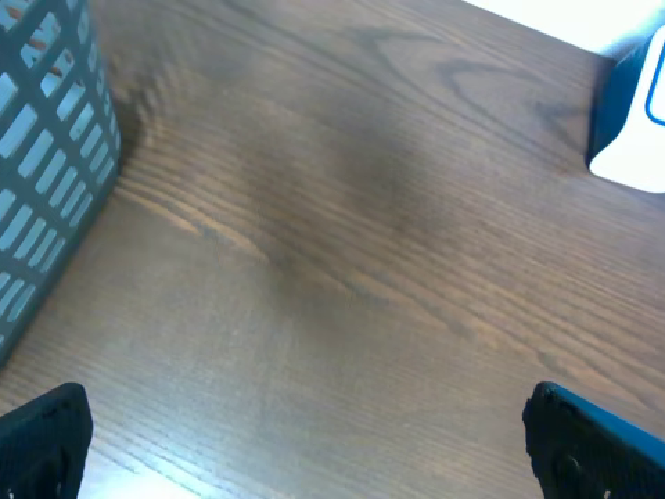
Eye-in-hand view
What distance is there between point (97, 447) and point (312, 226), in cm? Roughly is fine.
~24 cm
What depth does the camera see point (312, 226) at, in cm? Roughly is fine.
~39 cm
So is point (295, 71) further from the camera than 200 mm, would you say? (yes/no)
Yes
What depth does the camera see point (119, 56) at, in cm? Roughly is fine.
~41 cm
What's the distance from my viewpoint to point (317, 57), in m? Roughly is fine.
~0.44 m
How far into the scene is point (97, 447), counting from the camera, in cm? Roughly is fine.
~31 cm
